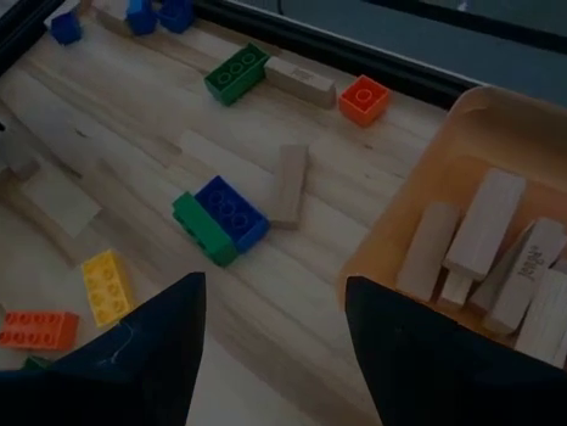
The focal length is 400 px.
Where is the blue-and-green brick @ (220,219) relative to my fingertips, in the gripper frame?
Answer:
left: 1.2 inches, down: 2.3 inches and forward: 8.4 inches
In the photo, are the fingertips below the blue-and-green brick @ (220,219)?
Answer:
yes
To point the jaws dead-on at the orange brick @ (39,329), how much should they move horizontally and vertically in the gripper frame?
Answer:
left: 7.3 inches and down: 5.9 inches
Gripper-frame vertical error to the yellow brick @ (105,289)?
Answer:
down: 4.6 inches
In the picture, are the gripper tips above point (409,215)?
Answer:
no
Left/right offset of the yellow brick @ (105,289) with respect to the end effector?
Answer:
left: 5.1 inches
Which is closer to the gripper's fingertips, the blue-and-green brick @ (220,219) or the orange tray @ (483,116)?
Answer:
the blue-and-green brick
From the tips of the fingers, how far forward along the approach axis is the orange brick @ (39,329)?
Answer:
roughly 7.3 inches
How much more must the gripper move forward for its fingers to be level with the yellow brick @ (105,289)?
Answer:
roughly 7.8 inches
